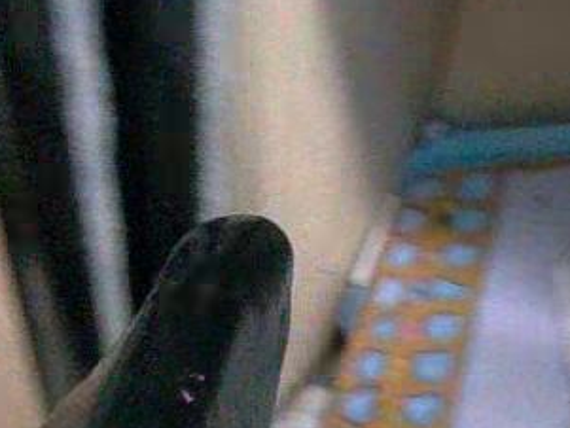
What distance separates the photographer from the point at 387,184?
70.7 centimetres

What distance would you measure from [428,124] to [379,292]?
21.6cm

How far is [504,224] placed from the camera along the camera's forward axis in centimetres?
65.1

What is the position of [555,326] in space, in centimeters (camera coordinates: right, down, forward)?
(20.7, 8.7, 56.5)

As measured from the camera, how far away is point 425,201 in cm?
70.3

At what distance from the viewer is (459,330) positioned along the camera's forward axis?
0.60m

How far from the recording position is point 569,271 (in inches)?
23.14

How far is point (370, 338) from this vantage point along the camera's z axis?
624 mm

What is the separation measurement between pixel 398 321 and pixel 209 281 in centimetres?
55.5

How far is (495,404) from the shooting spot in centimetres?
54.8

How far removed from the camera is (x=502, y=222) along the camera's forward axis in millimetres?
652

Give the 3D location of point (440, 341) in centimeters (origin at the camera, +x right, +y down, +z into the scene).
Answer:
(12.2, 10.2, 59.7)

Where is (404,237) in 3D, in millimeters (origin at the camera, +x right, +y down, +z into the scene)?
(107, 22, 680)

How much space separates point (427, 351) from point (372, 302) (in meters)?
0.07

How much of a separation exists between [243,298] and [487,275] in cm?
56.7

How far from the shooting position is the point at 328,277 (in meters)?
0.64
